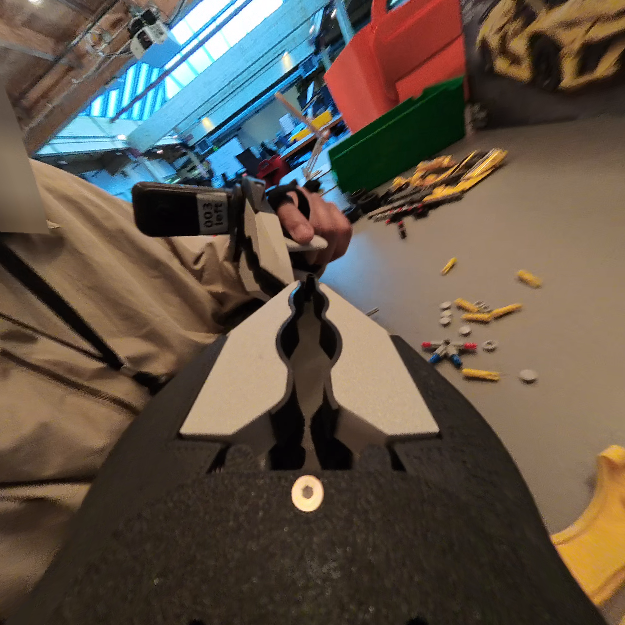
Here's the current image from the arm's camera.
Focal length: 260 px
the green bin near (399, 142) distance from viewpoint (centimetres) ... 56
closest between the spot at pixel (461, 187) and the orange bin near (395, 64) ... spot at pixel (461, 187)
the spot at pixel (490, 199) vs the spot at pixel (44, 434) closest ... spot at pixel (44, 434)
